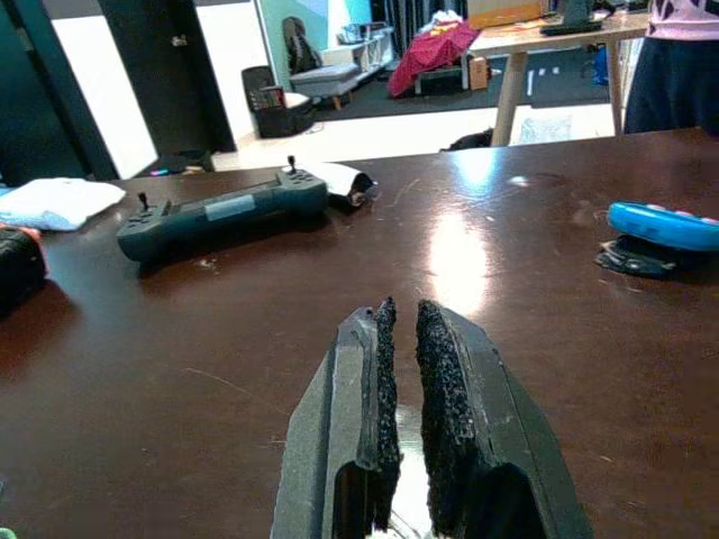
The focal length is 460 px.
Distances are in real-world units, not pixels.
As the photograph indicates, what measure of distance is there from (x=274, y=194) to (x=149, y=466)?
284 mm

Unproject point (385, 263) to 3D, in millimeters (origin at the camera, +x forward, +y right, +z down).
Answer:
(367, 22, 1)

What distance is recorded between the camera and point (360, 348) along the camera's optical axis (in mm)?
88

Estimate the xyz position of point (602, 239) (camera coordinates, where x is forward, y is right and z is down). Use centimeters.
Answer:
(33.8, 18.2, -1.6)

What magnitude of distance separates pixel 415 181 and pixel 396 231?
117 millimetres

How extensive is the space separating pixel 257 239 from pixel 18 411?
233 millimetres

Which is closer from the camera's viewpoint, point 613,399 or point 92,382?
point 613,399

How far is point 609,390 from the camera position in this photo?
0.714ft

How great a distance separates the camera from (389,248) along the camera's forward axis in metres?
0.390

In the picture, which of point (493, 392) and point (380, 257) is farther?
point (380, 257)

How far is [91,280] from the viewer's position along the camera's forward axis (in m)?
0.427

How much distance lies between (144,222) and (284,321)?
0.689ft

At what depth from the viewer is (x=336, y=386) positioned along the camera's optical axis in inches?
3.14

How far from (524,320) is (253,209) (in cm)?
28.2

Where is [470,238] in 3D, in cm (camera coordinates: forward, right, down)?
(37.7, 9.2, -1.9)

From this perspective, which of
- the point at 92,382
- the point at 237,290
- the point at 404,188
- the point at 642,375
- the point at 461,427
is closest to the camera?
the point at 461,427

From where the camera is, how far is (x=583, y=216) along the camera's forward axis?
1.243ft

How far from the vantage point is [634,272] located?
29.4 cm

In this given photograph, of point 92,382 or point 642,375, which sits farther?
point 92,382

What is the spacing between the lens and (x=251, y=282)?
37.7 centimetres

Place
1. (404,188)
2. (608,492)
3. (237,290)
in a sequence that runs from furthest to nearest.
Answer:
1. (404,188)
2. (237,290)
3. (608,492)

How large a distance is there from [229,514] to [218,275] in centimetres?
23.7

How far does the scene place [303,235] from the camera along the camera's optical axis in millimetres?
441
